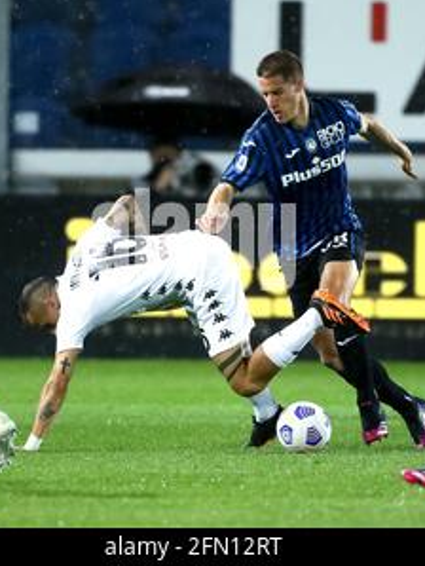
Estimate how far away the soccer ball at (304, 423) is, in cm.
1090.6
